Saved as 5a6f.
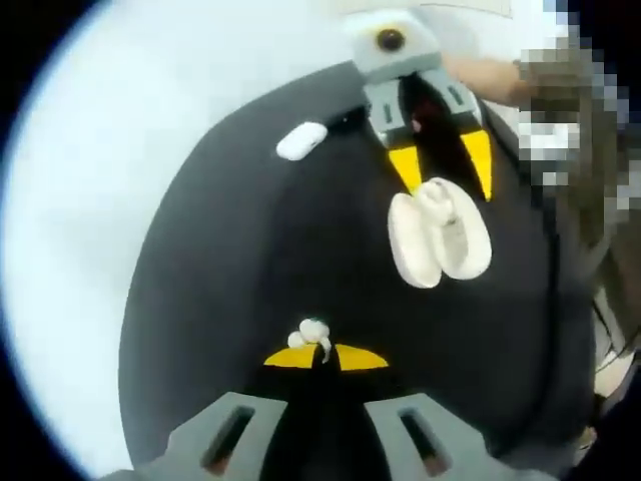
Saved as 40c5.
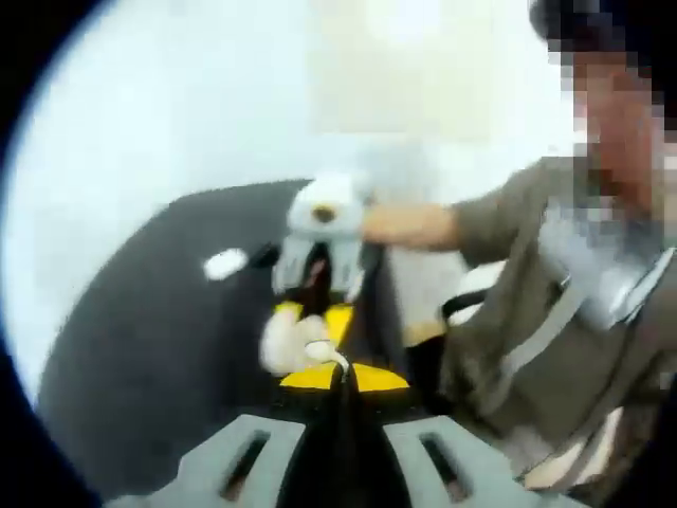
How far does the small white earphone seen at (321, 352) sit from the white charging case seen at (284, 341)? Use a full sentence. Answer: The distance separating the white charging case seen at (284, 341) and the small white earphone seen at (321, 352) is roughly 7.1 cm.
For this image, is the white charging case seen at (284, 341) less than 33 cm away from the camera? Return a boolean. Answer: True
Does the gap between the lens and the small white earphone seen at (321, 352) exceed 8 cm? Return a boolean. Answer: True
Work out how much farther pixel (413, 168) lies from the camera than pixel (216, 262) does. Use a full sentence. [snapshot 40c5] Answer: Along the viewing axis, pixel (413, 168) lies beyond pixel (216, 262) by 34.1 cm.
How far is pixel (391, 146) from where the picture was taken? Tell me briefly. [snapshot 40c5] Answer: The camera sees pixel (391, 146) at a depth of 58.9 cm.
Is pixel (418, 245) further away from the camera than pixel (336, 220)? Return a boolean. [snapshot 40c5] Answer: True
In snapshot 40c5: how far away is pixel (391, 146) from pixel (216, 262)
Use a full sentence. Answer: The actual distance between pixel (216, 262) and pixel (391, 146) is close to 55.7 cm.
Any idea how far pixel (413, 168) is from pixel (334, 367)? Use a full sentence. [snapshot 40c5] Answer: The actual distance between pixel (413, 168) and pixel (334, 367) is close to 65.9 cm.
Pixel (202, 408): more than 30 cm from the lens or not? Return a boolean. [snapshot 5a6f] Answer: False
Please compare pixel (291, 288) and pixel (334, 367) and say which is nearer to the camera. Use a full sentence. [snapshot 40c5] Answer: From the camera's viewpoint, the closer of pixel (291, 288) and pixel (334, 367) is pixel (334, 367).
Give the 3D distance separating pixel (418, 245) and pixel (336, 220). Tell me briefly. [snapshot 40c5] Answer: The straight-line distance between pixel (418, 245) and pixel (336, 220) is 17.8 cm.
